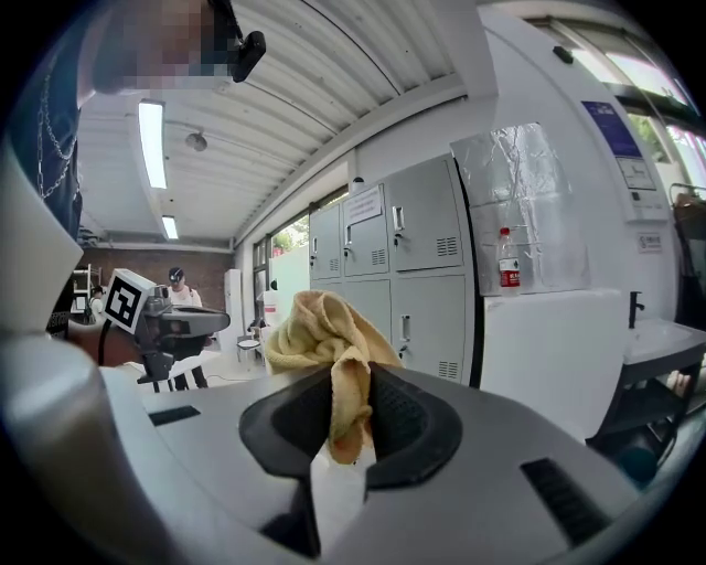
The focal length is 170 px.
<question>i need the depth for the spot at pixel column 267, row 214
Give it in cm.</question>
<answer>279.7 centimeters</answer>
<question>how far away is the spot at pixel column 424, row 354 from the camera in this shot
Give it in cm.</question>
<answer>59.8 centimeters</answer>
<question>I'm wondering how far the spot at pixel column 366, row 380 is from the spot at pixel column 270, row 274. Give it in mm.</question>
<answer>3693 millimeters</answer>
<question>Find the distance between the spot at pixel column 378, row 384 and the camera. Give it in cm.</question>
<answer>8.9 centimeters</answer>
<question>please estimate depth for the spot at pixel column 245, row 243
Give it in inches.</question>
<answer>148.8 inches</answer>
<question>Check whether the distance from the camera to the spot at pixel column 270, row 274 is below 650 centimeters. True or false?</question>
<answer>True</answer>
